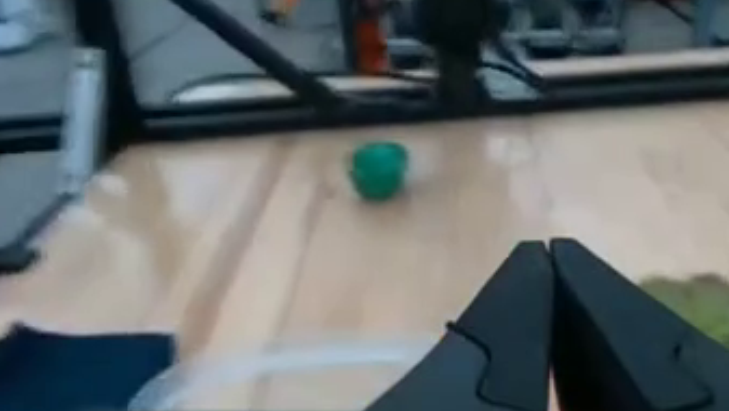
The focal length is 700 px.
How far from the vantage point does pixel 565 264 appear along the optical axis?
90mm

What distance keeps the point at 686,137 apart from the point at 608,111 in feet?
0.308

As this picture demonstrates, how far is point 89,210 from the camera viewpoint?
0.641 m

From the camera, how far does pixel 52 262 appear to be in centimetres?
57.2

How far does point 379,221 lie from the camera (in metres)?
0.560

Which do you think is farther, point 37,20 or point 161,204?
point 37,20

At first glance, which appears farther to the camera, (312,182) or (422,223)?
(312,182)

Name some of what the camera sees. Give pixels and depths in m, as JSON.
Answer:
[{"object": "green ball", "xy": [377, 167], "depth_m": 0.576}]

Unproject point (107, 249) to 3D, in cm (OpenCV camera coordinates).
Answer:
(-19.4, 3.2, 57.8)

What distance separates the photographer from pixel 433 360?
0.219 ft

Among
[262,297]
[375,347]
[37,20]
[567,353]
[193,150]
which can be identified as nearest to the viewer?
[567,353]

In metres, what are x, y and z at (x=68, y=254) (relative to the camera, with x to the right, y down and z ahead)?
(-0.224, 0.035, 0.583)

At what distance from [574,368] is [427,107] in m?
0.643

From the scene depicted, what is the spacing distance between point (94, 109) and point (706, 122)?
59.1cm

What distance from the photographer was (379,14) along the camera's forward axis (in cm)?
53.5

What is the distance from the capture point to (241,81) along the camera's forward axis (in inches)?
33.64

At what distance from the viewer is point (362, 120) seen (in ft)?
2.396

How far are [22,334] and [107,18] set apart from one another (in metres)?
0.366
